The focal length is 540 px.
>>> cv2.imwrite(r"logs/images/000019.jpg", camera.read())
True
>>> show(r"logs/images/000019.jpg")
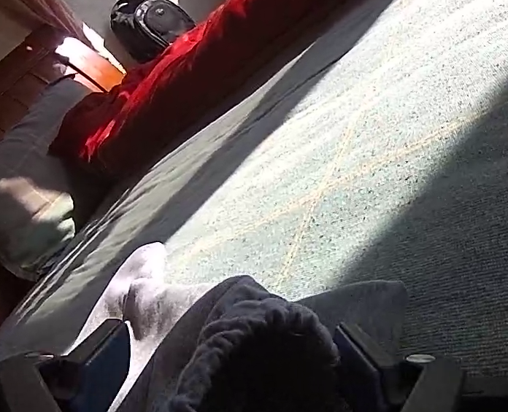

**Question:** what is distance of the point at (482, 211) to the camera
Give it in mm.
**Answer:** 193mm

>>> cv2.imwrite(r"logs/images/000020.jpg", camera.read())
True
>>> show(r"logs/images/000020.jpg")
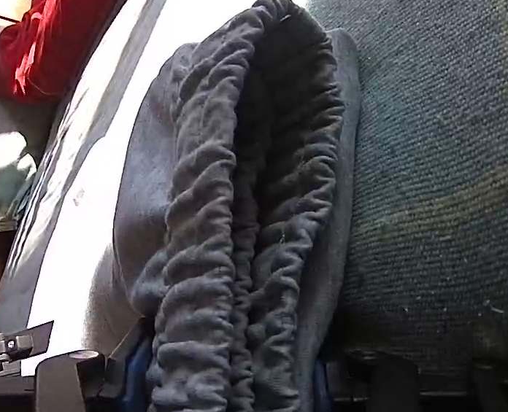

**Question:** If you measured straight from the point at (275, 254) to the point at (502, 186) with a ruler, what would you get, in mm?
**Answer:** 47mm

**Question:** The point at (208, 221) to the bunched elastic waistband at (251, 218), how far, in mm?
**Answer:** 12mm

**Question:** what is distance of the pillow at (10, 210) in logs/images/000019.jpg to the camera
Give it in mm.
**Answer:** 1336mm

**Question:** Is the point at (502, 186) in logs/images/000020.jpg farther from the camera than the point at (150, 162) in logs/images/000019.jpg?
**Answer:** no

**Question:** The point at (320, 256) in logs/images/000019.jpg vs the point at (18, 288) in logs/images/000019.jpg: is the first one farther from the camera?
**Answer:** no

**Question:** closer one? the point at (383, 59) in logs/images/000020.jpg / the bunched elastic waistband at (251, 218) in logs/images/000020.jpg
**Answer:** the bunched elastic waistband at (251, 218) in logs/images/000020.jpg

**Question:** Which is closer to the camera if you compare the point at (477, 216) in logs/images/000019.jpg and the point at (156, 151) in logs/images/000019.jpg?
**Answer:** the point at (477, 216) in logs/images/000019.jpg

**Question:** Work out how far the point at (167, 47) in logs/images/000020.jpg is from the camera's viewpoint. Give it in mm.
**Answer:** 378mm

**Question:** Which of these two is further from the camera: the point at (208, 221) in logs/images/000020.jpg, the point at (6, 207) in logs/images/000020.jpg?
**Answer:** the point at (6, 207) in logs/images/000020.jpg

